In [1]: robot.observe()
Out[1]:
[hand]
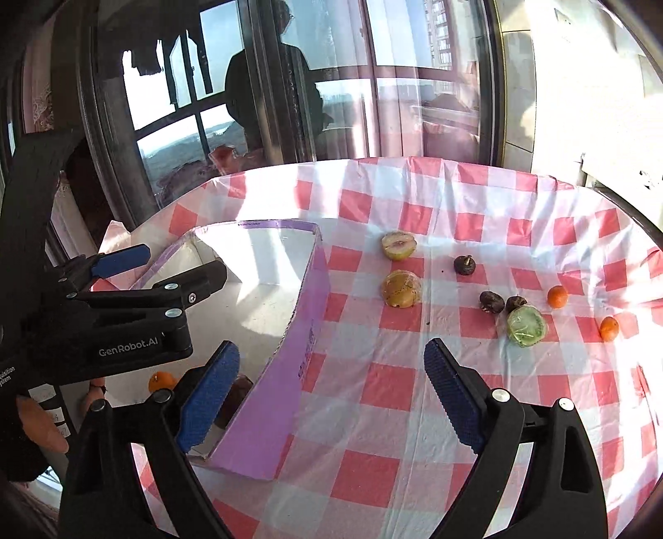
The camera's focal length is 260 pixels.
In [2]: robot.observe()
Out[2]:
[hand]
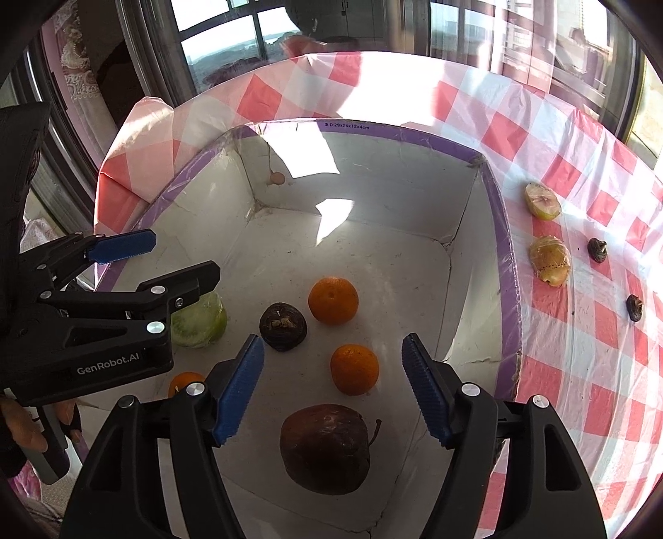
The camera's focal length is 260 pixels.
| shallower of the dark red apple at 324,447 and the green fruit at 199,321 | The dark red apple. |
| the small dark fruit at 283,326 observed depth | 0.206 m. |
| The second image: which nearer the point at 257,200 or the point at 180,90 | The point at 257,200. |
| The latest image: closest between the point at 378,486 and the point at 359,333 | The point at 378,486. |
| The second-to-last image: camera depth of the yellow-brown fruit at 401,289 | 0.350 m. |
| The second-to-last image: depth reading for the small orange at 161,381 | 0.258 m. |
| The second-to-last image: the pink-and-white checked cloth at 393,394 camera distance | 0.259 m. |
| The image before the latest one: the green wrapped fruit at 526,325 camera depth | 0.256 m. |
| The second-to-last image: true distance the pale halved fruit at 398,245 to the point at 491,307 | 0.191 m. |
